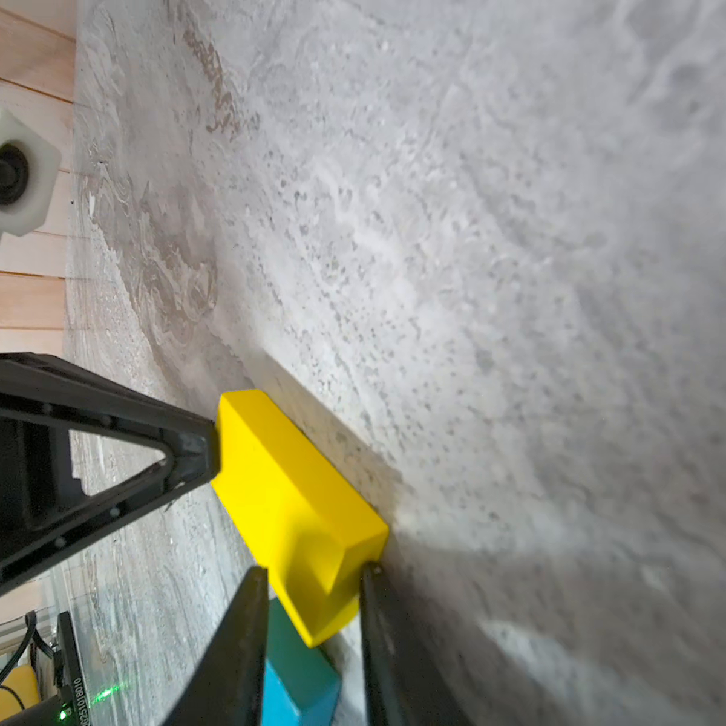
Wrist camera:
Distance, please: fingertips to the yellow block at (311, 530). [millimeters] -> 16 millimeters.
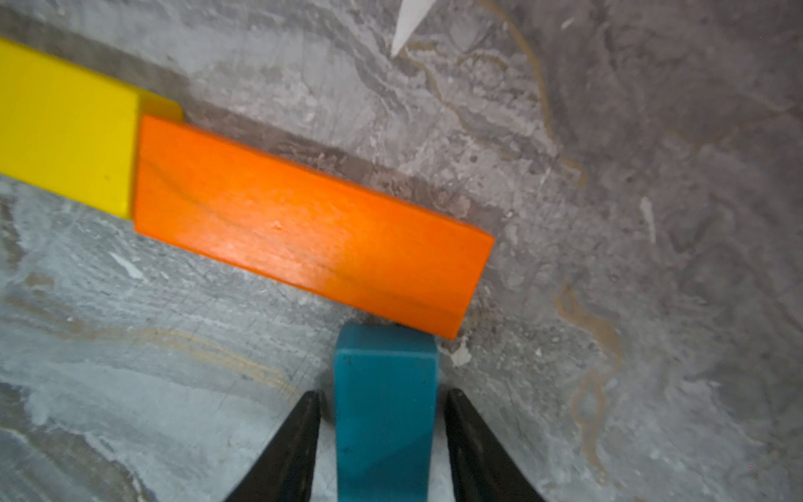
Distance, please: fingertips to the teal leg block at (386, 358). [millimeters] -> 29 millimeters.
